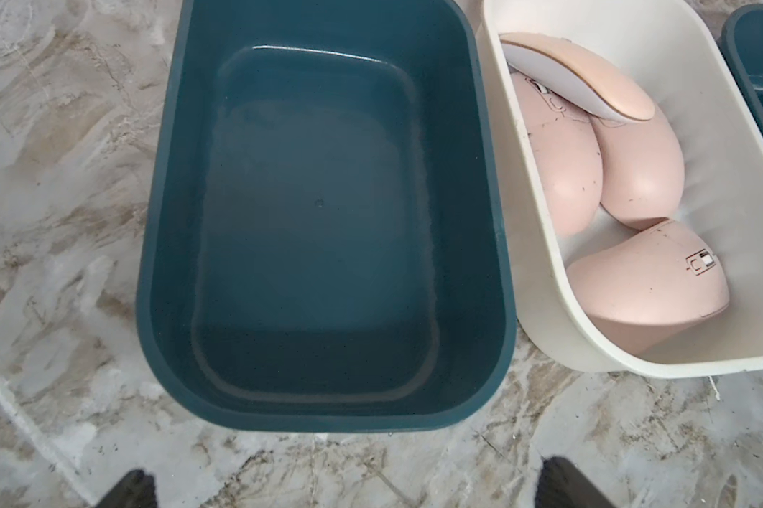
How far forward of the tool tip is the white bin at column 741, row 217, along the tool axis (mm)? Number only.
196
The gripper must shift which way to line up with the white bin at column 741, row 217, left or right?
right
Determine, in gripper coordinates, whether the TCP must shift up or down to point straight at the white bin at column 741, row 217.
down
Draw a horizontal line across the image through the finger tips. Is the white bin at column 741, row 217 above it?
yes
